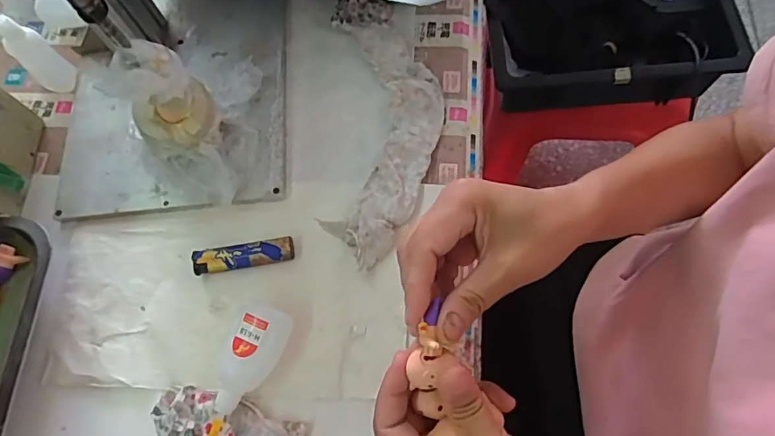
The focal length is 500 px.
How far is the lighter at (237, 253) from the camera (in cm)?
41.2
